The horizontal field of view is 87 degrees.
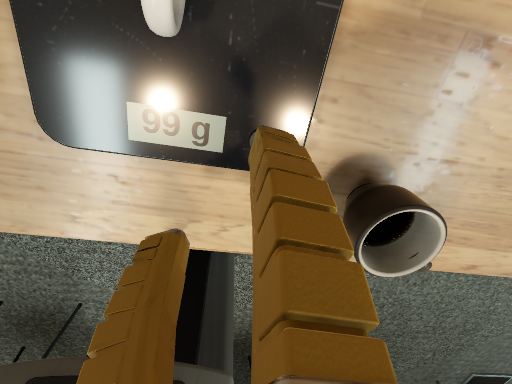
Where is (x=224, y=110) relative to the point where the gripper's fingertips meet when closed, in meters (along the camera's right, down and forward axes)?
(-0.014, -0.069, 0.028)

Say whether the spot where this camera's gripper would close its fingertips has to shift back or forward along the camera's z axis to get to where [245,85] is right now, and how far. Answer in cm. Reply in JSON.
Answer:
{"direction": "forward", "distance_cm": 2.2}

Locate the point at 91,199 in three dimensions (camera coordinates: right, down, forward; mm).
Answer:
(-130, 6, 213)

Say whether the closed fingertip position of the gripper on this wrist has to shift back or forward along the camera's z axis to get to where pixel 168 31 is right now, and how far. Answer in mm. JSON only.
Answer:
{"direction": "back", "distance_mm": 31}

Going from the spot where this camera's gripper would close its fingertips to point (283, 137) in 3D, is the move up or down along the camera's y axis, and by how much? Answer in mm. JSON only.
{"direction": "up", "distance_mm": 40}

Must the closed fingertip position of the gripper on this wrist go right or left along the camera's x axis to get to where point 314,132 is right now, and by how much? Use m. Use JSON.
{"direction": "right", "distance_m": 0.049}

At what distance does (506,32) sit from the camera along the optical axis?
17.2cm

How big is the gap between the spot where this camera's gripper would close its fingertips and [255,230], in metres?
0.066

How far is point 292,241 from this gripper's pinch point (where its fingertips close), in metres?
0.089

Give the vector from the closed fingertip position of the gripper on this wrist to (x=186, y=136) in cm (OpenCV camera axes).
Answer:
(-3.9, -5.4, 3.4)

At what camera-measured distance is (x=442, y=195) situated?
0.759 ft

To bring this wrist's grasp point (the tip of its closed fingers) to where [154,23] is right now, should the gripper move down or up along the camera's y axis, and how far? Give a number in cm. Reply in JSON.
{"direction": "up", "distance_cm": 8.3}

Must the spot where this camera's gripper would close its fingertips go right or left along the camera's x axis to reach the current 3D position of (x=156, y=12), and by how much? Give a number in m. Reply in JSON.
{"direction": "left", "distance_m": 0.031}

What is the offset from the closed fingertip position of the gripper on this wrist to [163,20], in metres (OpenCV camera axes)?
(-0.030, -0.084, -0.037)

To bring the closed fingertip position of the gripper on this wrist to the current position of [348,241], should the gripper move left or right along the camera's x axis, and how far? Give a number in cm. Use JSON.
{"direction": "right", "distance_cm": 2.5}

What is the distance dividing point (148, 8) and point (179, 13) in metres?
0.023

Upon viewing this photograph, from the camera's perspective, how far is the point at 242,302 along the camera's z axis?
1.638 metres

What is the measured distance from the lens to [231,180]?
0.696ft
